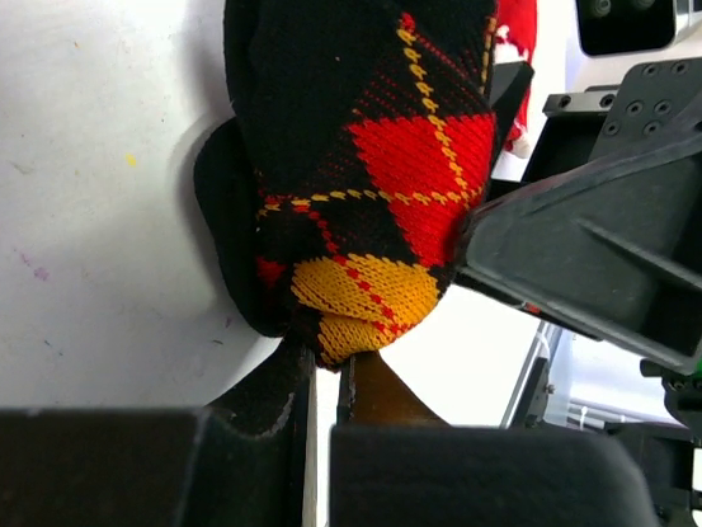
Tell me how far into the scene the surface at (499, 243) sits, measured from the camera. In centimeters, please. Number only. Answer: 10.7
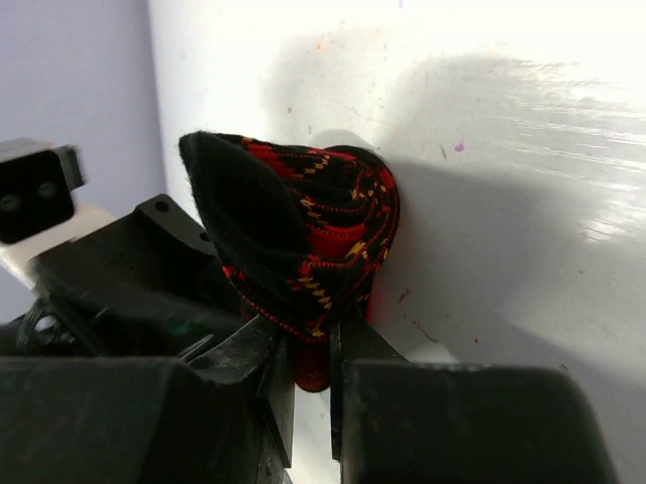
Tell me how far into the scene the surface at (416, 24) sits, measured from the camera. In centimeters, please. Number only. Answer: 12.6
